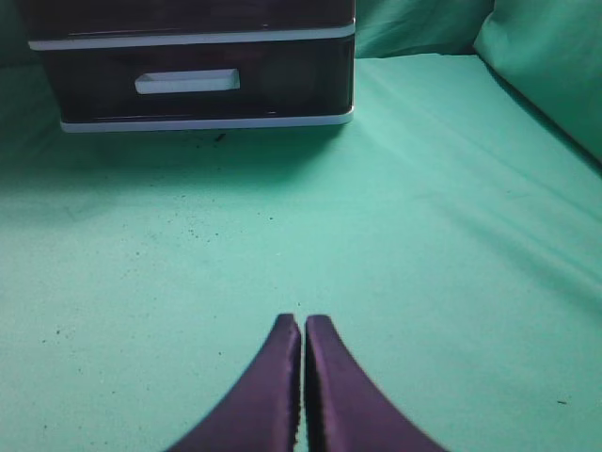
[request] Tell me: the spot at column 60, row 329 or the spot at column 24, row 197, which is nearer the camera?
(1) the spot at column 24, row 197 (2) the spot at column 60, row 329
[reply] (2)
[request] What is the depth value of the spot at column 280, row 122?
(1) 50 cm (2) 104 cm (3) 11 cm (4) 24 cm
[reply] (1)
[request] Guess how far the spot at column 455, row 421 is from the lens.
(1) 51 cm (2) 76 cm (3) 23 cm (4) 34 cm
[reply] (3)
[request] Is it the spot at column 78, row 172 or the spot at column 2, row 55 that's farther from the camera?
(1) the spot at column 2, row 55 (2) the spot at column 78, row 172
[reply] (1)
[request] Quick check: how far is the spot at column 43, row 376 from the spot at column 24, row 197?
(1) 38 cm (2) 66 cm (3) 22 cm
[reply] (3)
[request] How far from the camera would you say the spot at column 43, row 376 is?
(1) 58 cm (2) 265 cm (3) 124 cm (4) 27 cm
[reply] (4)
